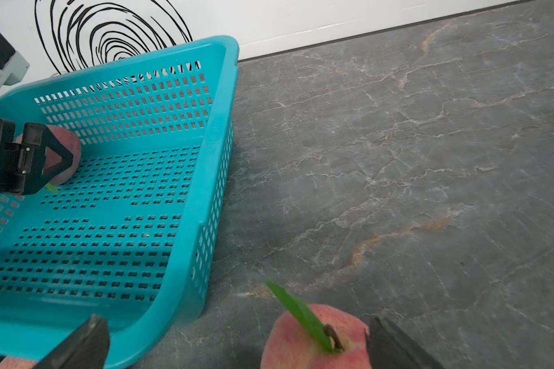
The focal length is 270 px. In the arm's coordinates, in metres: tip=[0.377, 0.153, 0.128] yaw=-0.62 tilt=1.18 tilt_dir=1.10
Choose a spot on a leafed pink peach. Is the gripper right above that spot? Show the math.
Leafed pink peach: pixel (308, 355)
Spot straight below the gripper: (281, 329)
Error right in the picture ~ 0.013 m
Error up in the picture ~ -0.011 m
Picture right, in the arm's axes = (cos(yaw), sin(yaw)) = (cos(-0.62), sin(-0.62)) = (0.814, -0.581)
Picture up, in the arm's axes = (-sin(yaw), cos(yaw)) = (0.581, 0.814)
Move = error right * picture right + error up * picture up = 0.013 * (0.814, -0.581) + (-0.011) * (0.581, 0.814) = (0.004, -0.017) m
New position = tip + move = (0.377, 0.153) + (0.004, -0.017) = (0.381, 0.136) m
Distance to move = sqrt(0.004**2 + (-0.017)**2) = 0.017 m
Lined up (within 0.02 m)? 0.017 < 0.02, so yes
